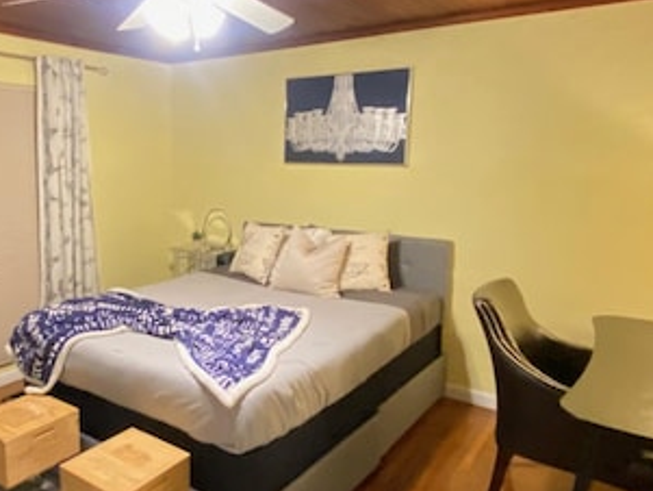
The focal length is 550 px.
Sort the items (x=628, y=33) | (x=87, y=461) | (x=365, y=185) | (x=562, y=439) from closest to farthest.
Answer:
1. (x=87, y=461)
2. (x=562, y=439)
3. (x=628, y=33)
4. (x=365, y=185)

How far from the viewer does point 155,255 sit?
4.66m

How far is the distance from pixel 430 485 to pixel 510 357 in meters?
0.87

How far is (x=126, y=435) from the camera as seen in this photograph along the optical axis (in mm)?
2044

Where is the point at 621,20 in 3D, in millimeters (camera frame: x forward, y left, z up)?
(3129, -1454, 1159)

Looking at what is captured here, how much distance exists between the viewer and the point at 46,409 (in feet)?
7.15

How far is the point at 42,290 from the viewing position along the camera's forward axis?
3622mm

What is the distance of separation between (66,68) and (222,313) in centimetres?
216

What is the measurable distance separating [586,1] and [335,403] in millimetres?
2470

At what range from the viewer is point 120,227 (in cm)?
429

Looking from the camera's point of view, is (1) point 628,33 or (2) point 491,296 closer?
(2) point 491,296

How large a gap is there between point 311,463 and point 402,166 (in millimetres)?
2126

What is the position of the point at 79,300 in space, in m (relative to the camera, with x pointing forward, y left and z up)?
(2.84, 1.38, -0.30)

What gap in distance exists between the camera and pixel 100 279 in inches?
163

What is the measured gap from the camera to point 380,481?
2.78 meters

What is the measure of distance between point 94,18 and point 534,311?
10.4 ft

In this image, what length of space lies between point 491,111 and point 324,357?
6.35 ft

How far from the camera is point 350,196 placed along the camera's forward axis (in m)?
3.95

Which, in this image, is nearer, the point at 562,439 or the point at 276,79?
the point at 562,439

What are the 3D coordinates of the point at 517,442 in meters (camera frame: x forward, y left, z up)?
(2.43, -0.73, -0.79)

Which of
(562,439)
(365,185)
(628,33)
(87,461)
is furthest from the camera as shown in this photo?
(365,185)

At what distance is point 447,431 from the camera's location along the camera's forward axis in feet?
11.0

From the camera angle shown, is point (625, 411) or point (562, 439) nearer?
point (625, 411)
